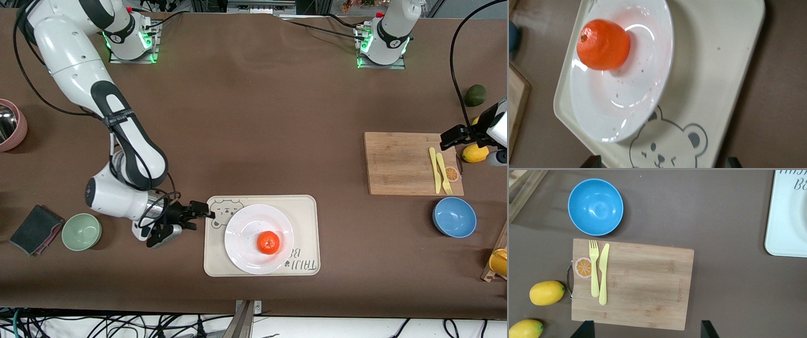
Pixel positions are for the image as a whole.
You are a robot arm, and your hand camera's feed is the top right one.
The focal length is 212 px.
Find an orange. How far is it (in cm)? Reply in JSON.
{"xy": [603, 44], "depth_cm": 28.1}
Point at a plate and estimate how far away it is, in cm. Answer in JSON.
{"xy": [639, 12], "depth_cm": 30.6}
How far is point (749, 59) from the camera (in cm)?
20.2
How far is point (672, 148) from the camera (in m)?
0.246
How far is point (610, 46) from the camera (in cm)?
28.6
